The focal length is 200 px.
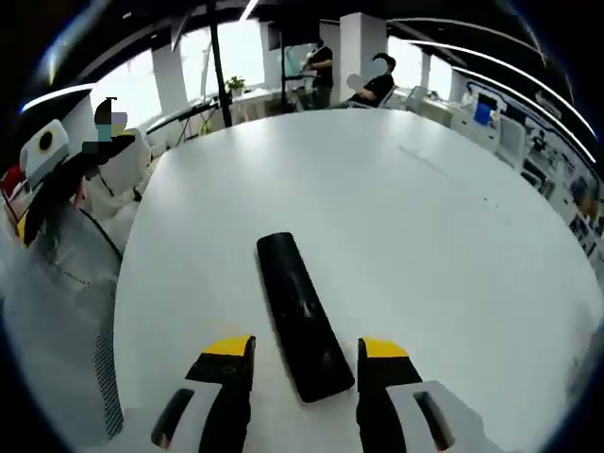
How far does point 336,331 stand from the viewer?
14.2 cm

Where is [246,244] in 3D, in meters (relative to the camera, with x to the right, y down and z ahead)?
(-0.062, 0.004, 0.210)

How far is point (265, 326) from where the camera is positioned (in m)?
0.15

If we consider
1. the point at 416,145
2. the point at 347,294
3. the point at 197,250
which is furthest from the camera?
the point at 416,145

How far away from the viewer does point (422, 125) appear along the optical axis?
1.928 feet

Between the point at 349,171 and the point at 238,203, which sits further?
the point at 349,171

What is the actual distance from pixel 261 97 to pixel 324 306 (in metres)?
2.08

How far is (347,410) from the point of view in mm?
98

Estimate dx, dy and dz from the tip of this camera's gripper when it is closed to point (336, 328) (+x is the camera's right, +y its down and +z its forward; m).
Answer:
(0.014, 0.013, 0.016)

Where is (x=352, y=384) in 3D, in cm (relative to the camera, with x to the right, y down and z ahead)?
(3.3, 9.7, 10.6)

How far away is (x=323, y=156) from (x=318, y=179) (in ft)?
0.30

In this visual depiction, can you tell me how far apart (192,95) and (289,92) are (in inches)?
78.12

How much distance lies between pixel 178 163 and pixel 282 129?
1.000ft

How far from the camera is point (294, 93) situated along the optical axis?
1554 millimetres

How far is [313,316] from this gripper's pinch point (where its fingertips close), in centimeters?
1.0

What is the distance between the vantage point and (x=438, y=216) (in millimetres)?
225

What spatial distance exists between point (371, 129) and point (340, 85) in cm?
326.7

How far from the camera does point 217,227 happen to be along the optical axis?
0.23 m

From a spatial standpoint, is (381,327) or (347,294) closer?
(381,327)

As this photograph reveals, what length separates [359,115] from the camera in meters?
0.62

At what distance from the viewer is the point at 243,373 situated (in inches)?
2.69

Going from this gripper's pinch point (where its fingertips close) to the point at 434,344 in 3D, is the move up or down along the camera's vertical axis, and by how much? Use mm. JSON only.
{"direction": "down", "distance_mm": 30}

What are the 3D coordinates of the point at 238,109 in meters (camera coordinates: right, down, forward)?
(-0.757, -1.521, 1.842)

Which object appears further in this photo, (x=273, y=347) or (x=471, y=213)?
(x=471, y=213)

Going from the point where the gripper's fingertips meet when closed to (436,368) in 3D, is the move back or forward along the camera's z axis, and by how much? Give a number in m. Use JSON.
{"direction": "back", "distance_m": 0.020}

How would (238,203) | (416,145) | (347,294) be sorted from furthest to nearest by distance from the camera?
(416,145) → (238,203) → (347,294)

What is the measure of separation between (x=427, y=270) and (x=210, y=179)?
35.9 cm
